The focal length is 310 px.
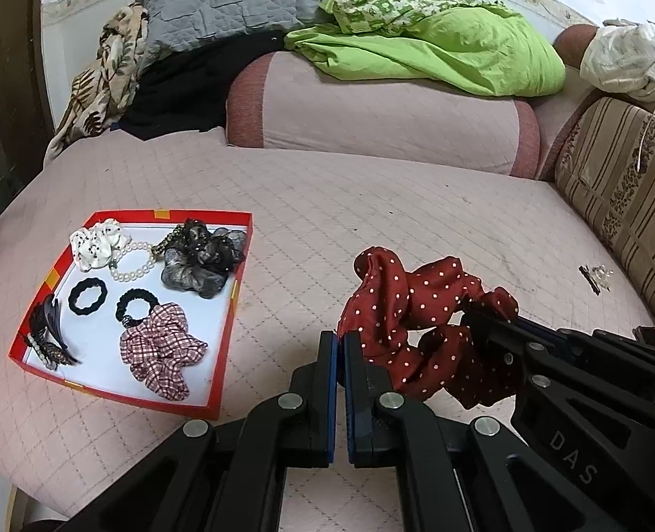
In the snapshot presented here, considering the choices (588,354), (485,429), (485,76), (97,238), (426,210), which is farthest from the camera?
(485,76)

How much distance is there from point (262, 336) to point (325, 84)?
546 mm

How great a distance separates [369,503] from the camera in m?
0.182

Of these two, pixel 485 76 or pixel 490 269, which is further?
pixel 485 76

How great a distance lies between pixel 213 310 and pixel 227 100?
56.0cm

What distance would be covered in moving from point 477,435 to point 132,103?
3.097 ft

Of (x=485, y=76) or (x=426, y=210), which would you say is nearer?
(x=426, y=210)

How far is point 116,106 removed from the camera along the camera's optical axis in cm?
61.1

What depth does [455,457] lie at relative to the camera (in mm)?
61

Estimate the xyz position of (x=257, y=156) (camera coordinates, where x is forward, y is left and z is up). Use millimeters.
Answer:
(583, 144, 221)

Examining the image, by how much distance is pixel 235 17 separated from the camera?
546 millimetres

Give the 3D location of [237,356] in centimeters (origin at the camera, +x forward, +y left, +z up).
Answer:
(27.1, 8.5, -8.5)

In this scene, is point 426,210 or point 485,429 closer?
point 485,429

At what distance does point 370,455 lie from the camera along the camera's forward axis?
6.4cm

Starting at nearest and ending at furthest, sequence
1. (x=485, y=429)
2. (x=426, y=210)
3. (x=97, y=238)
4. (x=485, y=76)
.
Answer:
(x=485, y=429) < (x=97, y=238) < (x=426, y=210) < (x=485, y=76)

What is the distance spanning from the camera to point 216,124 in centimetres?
67.1

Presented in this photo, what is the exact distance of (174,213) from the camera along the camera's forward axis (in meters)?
0.381

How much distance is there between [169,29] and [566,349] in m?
0.915

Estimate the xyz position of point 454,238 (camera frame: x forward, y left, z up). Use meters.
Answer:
(0.433, -0.193, 0.041)

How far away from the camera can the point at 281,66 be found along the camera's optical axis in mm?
580

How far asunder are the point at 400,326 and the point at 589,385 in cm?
7.9

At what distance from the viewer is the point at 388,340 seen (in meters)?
0.118

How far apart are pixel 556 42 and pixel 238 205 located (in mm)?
1110
